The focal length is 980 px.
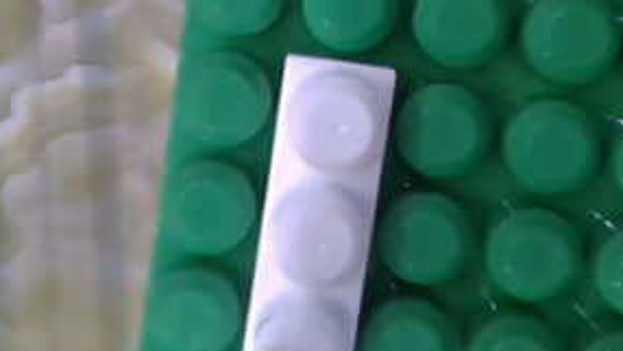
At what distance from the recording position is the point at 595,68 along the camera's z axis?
278mm

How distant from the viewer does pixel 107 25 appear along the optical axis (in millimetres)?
333

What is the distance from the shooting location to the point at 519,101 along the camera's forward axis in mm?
285

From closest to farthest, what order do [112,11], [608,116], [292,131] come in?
1. [292,131]
2. [608,116]
3. [112,11]

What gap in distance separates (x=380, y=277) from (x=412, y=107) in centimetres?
5.1

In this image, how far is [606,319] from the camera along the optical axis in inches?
11.68

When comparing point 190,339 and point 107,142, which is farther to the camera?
point 107,142

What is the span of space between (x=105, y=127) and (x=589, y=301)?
168 mm

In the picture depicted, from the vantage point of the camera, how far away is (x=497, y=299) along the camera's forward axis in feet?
0.967

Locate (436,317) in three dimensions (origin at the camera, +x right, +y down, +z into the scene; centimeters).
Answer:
(3.6, 4.1, 29.1)

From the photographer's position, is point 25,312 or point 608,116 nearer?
point 608,116

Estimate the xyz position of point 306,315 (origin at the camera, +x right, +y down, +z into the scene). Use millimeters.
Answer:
(-2, 38, 274)

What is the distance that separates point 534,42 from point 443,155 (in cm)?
4.1

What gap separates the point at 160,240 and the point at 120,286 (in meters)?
0.069

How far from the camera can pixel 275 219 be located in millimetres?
272

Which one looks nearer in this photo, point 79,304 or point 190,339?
point 190,339

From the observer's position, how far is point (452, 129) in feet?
0.918

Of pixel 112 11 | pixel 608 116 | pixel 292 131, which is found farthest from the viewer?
pixel 112 11

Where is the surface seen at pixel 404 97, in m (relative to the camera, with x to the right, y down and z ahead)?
(0.027, -0.023, 0.282)

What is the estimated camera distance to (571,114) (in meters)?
0.280

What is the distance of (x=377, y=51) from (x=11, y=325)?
16.8 cm

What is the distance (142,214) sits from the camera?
34.5 cm

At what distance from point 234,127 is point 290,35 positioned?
3.1cm
